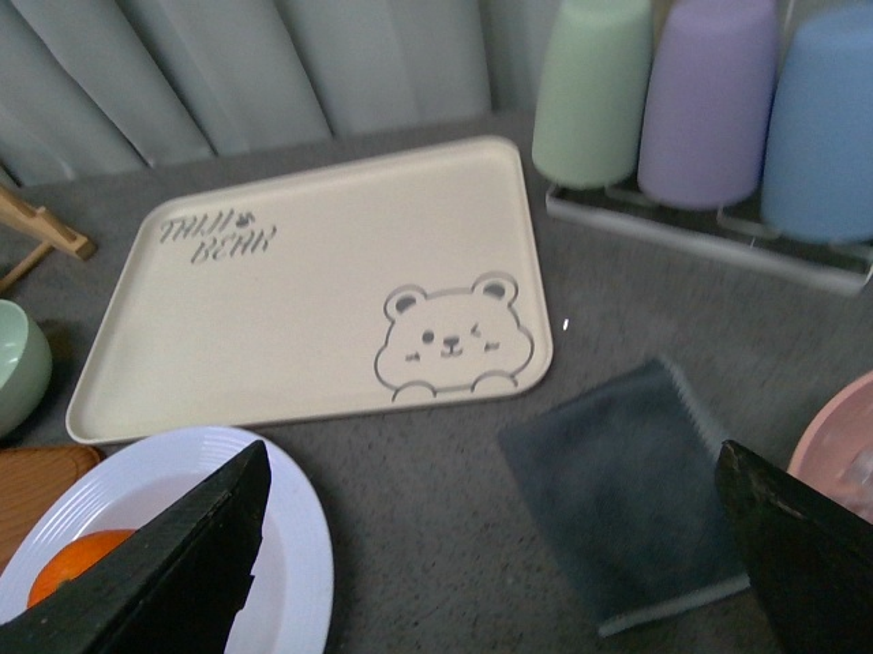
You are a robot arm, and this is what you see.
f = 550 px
> Suppose the image is mirrored so that its left and right trade places. Is the plate @ (141, 480) then on the right or left side? Answer in JSON.
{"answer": "right"}
> Cropping away the half of the image without the part of the plate @ (141, 480), which half would be kept, right or left? Answer in JSON.
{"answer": "left"}
> Which side of the orange @ (86, 551) do I nudge, left or right, so it ends up closer to the middle of the image? Answer in JSON.
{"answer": "left"}
> In standard image coordinates, is the x value of the orange @ (86, 551) greater than half the image width? Answer in JSON.
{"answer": "no"}
